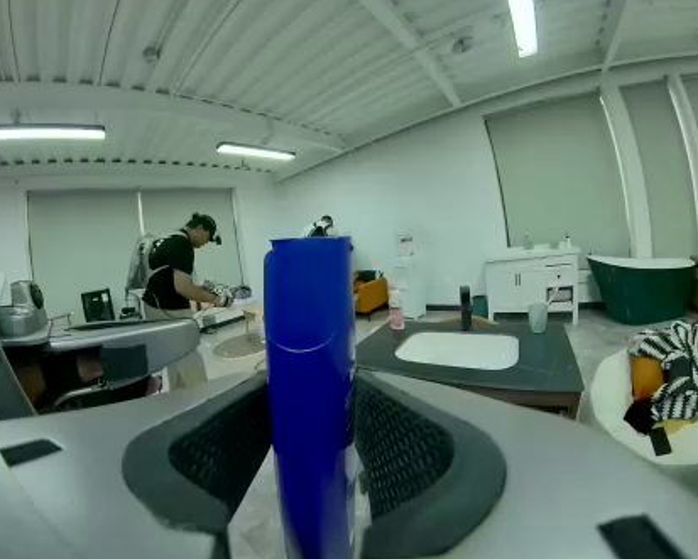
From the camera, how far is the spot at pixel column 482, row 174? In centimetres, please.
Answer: 287.7cm
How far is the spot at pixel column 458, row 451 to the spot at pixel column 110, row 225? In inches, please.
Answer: 182.5in
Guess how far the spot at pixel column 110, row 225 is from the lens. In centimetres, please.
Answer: 284.0cm
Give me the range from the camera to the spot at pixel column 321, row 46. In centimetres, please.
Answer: 158.9cm
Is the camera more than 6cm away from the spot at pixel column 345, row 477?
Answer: Yes
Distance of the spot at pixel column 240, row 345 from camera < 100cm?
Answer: No
